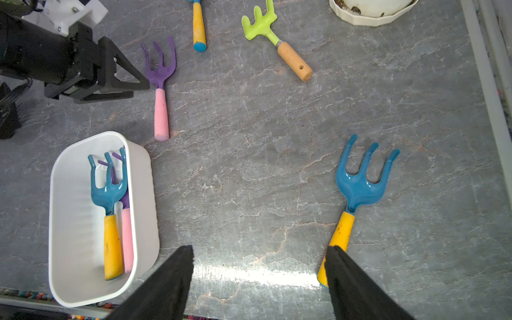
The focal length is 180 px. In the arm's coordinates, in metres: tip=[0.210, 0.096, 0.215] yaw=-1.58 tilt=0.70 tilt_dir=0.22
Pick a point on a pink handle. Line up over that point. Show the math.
Pink handle: at (160, 106)
Where the gripper would land: (281, 216)
Error right in the image ~ -0.237 m
Error up in the image ~ 0.195 m
Image right, in the arm's axes = (cos(yaw), sin(yaw)) = (cos(-1.58), sin(-1.58)) = (-0.009, -1.000)
Image up, in the arm's axes = (-sin(yaw), cos(yaw)) = (1.000, -0.009)
Move = error right * image right + error up * image up = -0.237 * (-0.009, -1.000) + 0.195 * (1.000, -0.009) = (0.197, 0.235) m
Target = tip + move = (0.210, 0.096) + (0.197, 0.235) = (0.407, 0.331) m
Length of the move = sqrt(0.197**2 + 0.235**2) = 0.307 m
Lined up already (within 0.02 m)? 0.307 >= 0.02, so no
